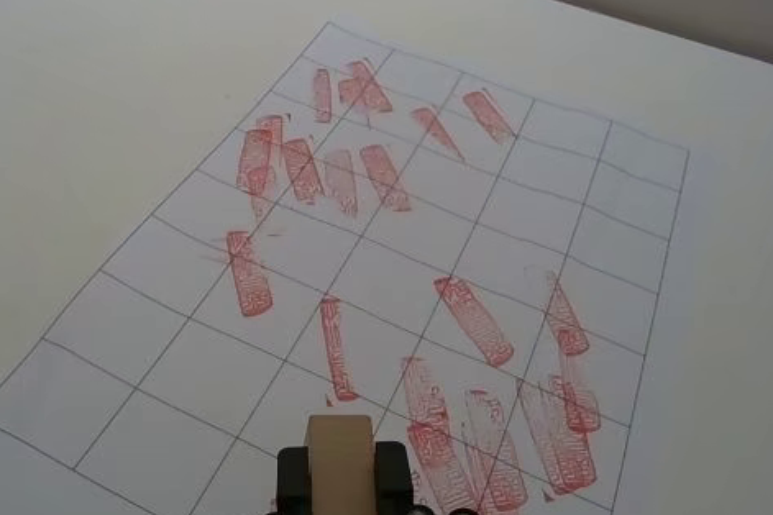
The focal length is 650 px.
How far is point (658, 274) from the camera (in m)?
0.261
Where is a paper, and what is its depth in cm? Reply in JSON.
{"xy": [419, 245], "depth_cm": 26.2}
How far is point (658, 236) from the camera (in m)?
0.271
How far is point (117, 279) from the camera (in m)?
0.246
